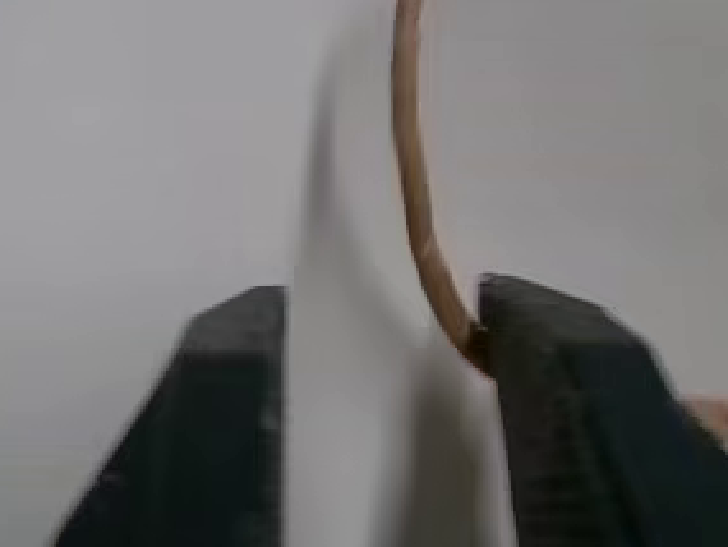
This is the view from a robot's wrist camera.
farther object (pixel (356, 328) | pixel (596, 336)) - pixel (356, 328)
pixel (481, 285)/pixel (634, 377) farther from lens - pixel (481, 285)
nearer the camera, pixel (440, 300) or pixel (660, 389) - pixel (660, 389)
